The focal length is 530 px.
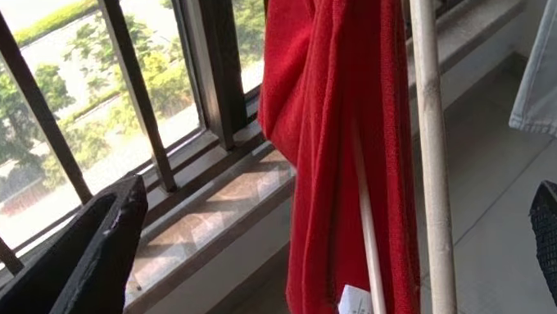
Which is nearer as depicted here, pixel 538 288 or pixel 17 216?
pixel 17 216

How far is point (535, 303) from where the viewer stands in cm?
87.7

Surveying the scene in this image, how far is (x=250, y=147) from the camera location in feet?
2.59

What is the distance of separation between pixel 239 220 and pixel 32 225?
10.33 inches

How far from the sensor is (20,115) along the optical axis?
578mm

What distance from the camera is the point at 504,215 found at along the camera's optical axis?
0.99 meters

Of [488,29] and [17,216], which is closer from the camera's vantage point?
[17,216]

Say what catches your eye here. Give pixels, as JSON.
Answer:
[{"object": "hanging garment", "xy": [334, 79]}]

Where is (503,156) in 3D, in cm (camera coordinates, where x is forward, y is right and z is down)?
(109.0, 46.1, -0.1)

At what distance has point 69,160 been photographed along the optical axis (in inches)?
24.14

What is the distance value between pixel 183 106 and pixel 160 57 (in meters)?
0.09

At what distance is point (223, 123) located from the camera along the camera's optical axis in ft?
2.45

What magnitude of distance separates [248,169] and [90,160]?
8.87 inches

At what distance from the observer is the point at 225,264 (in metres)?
0.78

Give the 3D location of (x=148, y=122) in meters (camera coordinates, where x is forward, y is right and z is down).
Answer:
(0.658, -0.152, -0.040)

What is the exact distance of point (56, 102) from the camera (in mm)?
599

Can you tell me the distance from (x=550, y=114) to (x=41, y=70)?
61.7 cm

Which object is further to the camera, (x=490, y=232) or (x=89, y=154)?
(x=490, y=232)
